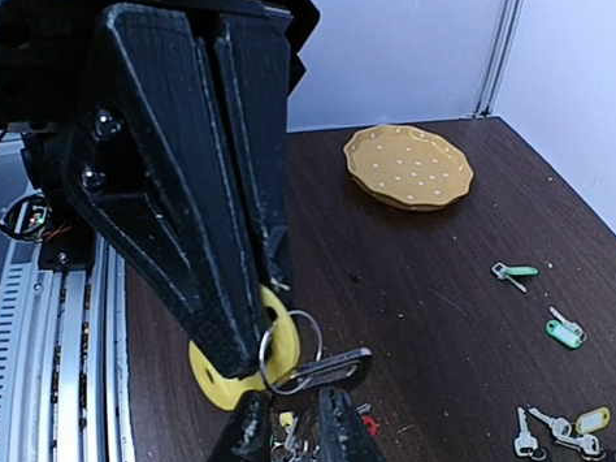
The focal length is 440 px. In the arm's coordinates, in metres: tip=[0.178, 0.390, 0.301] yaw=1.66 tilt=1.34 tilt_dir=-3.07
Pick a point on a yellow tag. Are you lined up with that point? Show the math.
Yellow tag: at (595, 421)
Going straight down, the gripper lands at: (294, 408)
Offset right in the picture ≈ 0.330 m
Offset up in the picture ≈ 0.068 m, ignoring height (the point only appears below the landing spot because of the viewpoint)
Picture right, in the arm's axes = (cos(yaw), sin(yaw)) = (cos(1.66), sin(1.66)) = (-0.089, 0.996)
Picture up, in the arm's axes = (-sin(yaw), cos(yaw)) = (-0.996, -0.089)
Move = offset right × picture right + offset up × picture up = 0.330 × (-0.089, 0.996) + 0.068 × (-0.996, -0.089) = (-0.097, 0.323) m
New position = tip + move = (0.178, 0.390) + (-0.097, 0.323) = (0.081, 0.713) m
Distance to move = √((-0.097)² + 0.323²) = 0.337 m
Lined up (within 0.02 m)? 0.337 ≥ 0.02, so no
